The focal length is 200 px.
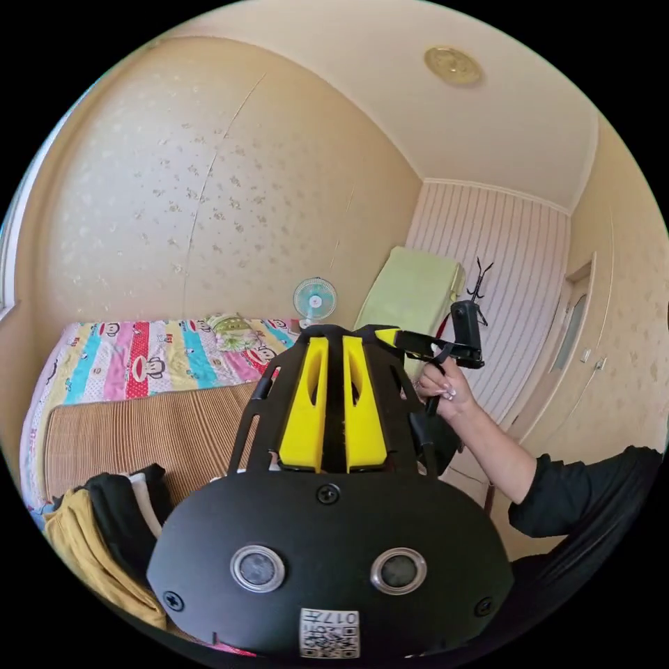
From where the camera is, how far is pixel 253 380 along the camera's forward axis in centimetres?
89.6
